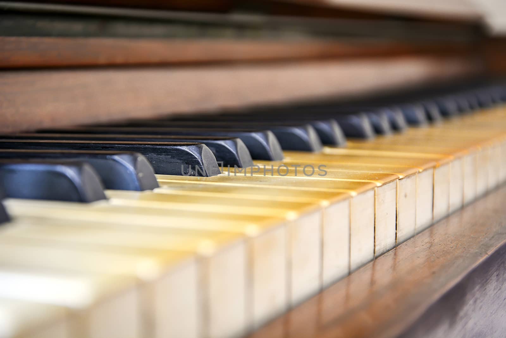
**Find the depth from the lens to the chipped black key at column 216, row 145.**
30.2 cm.

